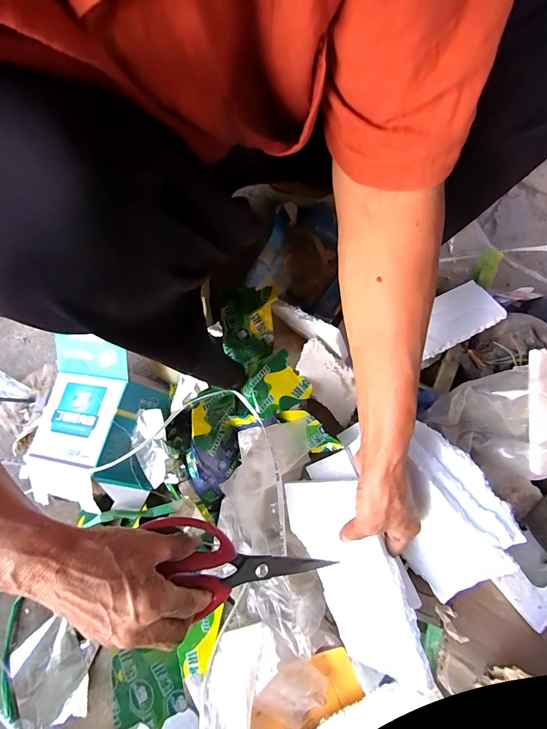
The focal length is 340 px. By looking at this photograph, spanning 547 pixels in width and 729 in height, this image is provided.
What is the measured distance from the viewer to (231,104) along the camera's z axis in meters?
0.20

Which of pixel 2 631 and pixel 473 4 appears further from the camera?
pixel 2 631

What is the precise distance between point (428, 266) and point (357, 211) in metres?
0.07

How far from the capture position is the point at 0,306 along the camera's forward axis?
0.478 feet

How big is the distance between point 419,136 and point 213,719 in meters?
0.57

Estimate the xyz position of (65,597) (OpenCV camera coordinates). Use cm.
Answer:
(-14.2, 15.8, 23.1)

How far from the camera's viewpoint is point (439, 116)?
7.16 inches

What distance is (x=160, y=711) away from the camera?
11.27 inches

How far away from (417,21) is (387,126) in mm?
44

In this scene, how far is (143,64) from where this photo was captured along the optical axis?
0.496 feet

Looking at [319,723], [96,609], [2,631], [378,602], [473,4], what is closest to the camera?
[473,4]

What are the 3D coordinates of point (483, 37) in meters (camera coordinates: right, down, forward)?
(0.097, -0.150, 0.156)

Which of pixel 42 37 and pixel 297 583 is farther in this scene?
pixel 297 583

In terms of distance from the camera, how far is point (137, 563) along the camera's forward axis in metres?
0.25

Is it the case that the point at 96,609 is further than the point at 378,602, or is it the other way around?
the point at 378,602

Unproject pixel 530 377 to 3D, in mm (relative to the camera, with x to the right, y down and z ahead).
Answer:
(262, 13, 347)

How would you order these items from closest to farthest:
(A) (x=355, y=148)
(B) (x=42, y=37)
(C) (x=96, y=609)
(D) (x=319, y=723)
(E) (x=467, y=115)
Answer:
(B) (x=42, y=37)
(E) (x=467, y=115)
(A) (x=355, y=148)
(C) (x=96, y=609)
(D) (x=319, y=723)

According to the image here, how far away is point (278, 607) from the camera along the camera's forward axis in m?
0.38

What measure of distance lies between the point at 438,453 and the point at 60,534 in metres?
0.35

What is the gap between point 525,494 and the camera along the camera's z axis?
1.295ft

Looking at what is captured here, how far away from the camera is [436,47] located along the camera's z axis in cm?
16.1

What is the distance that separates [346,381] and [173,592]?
0.29 metres
